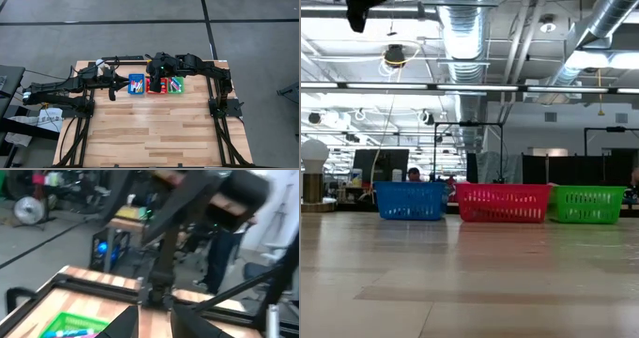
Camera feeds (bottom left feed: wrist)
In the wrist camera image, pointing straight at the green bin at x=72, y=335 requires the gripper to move down.
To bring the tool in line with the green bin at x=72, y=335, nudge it left.
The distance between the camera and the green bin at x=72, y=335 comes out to 19.0 in.
